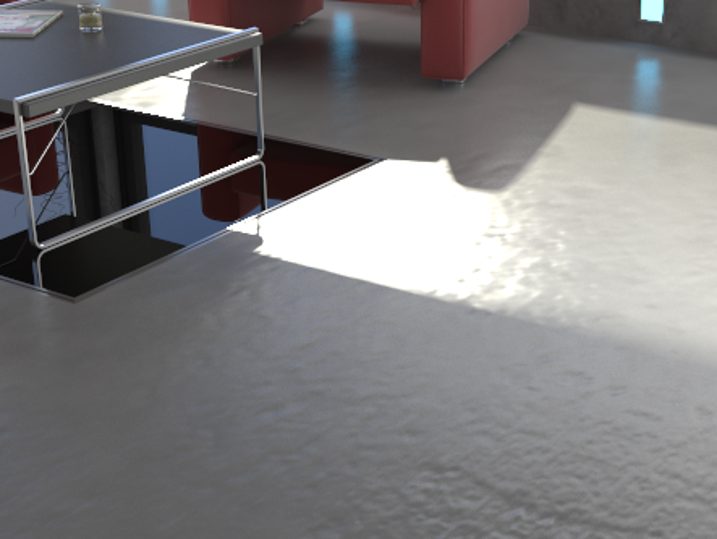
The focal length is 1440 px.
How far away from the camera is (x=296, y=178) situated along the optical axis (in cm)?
462

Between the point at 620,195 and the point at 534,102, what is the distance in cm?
106

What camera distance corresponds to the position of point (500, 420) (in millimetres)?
3092

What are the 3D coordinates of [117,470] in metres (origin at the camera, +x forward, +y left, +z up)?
(2.93, 0.49, -0.41)

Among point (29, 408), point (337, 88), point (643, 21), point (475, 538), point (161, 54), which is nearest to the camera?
point (475, 538)

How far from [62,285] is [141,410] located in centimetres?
78

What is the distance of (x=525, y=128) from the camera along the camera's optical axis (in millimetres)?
5093

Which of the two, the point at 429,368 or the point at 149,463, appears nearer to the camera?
the point at 149,463

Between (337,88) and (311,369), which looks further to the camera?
(337,88)

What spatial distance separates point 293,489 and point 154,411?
466mm

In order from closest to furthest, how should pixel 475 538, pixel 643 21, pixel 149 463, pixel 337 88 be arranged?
1. pixel 475 538
2. pixel 149 463
3. pixel 337 88
4. pixel 643 21

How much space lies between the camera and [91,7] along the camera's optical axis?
15.5ft

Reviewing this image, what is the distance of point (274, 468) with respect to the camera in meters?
2.92

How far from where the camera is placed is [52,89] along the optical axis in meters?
3.99

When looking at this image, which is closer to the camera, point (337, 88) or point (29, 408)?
point (29, 408)

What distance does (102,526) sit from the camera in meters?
2.73

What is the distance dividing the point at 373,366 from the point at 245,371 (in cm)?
30

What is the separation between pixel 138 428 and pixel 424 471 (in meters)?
0.64

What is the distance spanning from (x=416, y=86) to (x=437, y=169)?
1.02m

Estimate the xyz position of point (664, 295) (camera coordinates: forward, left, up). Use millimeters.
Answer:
(3702, -797, -67)

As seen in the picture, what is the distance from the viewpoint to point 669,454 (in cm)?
294

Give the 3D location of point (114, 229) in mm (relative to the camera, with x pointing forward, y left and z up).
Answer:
(4221, 707, 116)

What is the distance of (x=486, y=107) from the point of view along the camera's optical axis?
5347mm
